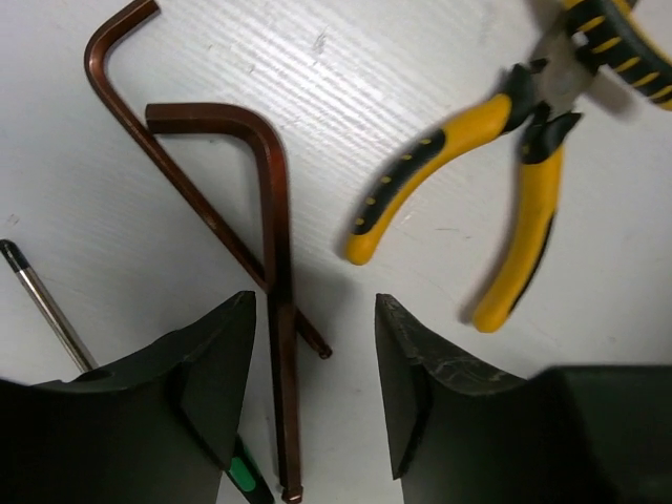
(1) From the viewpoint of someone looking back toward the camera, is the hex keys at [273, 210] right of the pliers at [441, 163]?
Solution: Yes.
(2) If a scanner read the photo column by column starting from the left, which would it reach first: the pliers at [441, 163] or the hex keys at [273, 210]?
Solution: The hex keys.
